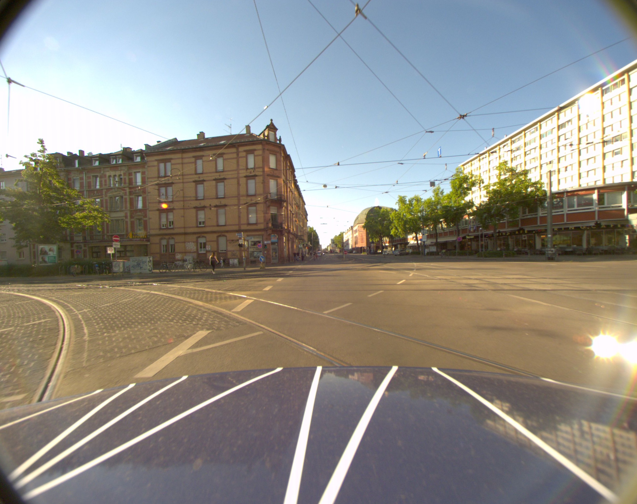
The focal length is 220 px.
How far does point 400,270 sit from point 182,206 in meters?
33.0

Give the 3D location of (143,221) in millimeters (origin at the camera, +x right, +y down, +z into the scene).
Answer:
(-25937, -4804, 32873)

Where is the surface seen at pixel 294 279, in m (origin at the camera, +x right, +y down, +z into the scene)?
(-1.53, 1.48, 13.38)

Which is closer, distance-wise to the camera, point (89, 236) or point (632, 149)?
point (89, 236)

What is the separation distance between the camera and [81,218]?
91.1 feet

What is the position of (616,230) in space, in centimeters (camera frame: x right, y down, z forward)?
(3658, -293, 2753)

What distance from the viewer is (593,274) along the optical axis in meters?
6.39

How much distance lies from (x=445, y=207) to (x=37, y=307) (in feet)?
156

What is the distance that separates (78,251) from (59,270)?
58.7 feet

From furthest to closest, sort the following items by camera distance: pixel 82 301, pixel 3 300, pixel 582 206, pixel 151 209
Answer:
1. pixel 151 209
2. pixel 582 206
3. pixel 3 300
4. pixel 82 301

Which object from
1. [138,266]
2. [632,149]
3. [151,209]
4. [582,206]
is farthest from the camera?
[632,149]

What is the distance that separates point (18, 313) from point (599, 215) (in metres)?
48.0

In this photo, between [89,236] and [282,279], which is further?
[89,236]

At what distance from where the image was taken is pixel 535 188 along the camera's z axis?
29.6m

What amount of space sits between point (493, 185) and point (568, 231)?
11811 millimetres

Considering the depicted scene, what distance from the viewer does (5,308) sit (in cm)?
749

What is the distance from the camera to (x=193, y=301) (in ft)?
25.7

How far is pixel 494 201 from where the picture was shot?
101 ft

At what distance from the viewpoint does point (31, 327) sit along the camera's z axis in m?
5.27

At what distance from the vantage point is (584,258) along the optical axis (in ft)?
34.5

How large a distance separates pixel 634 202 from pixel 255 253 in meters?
39.9

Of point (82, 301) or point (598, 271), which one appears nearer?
point (598, 271)

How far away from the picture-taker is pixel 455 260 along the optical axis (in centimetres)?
1215
